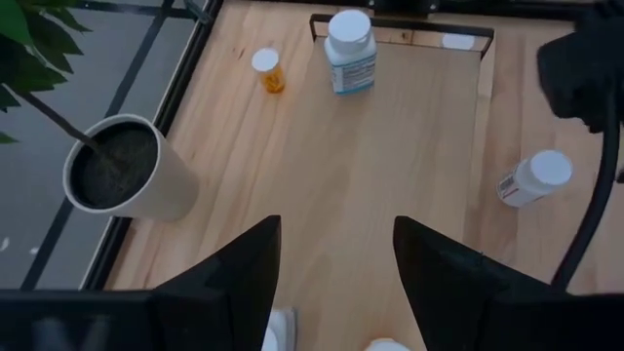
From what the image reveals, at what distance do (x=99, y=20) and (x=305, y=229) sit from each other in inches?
96.35

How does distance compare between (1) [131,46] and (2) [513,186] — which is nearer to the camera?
(2) [513,186]

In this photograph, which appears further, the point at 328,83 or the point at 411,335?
the point at 328,83

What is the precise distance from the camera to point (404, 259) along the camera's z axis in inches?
3.87

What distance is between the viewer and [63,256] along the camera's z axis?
57.20 inches

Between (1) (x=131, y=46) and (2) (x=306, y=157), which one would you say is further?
(1) (x=131, y=46)

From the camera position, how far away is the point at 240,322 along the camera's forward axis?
63mm

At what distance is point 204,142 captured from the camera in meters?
0.542

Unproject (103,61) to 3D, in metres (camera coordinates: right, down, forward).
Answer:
(-1.279, -0.709, 1.900)

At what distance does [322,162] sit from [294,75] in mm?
285

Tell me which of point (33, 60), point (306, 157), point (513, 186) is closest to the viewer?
point (33, 60)

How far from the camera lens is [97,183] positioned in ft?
1.316

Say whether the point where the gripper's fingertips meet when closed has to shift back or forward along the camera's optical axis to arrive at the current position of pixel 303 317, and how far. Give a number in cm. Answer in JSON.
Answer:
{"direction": "forward", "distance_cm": 17.9}

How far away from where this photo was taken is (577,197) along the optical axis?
433mm

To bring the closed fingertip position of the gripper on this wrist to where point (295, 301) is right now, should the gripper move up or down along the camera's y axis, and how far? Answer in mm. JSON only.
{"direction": "down", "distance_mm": 96}

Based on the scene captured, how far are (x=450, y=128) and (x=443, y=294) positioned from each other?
29.2cm

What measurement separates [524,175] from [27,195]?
2.101 m

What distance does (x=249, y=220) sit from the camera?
48.4cm

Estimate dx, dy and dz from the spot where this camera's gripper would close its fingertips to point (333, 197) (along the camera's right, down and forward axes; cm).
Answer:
(1.0, 0.0, 21.4)

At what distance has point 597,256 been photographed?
40.6cm

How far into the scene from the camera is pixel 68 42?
7.53 inches

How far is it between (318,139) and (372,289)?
0.163m

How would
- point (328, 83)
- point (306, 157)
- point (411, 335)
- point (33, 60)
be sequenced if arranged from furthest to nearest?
point (328, 83), point (306, 157), point (411, 335), point (33, 60)

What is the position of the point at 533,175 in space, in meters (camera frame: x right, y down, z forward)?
(0.256, -0.003, 0.364)

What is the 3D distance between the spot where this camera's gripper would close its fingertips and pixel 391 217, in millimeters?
212

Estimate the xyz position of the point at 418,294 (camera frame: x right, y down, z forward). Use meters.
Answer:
(0.030, 0.033, 0.089)

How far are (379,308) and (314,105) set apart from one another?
223mm
